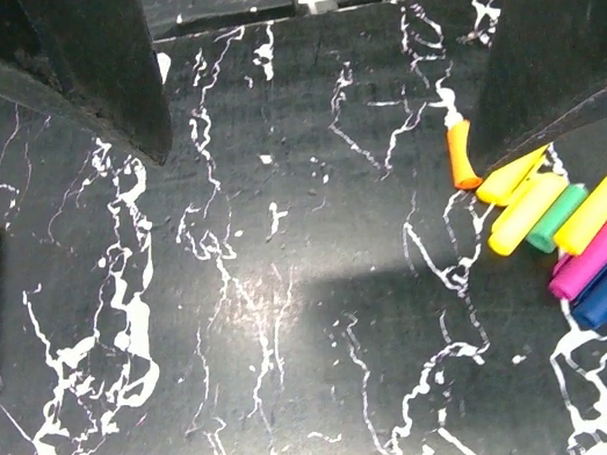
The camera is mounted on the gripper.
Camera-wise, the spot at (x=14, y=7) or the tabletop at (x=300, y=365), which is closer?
Should be the spot at (x=14, y=7).
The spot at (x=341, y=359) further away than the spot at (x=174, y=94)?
Nope.
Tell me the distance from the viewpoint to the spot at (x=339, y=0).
About 30.2 cm.
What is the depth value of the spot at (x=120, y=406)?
Roughly 22.4 cm.
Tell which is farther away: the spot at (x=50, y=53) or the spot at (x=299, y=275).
Farther: the spot at (x=299, y=275)
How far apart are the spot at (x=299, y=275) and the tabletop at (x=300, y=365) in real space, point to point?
4.0 cm
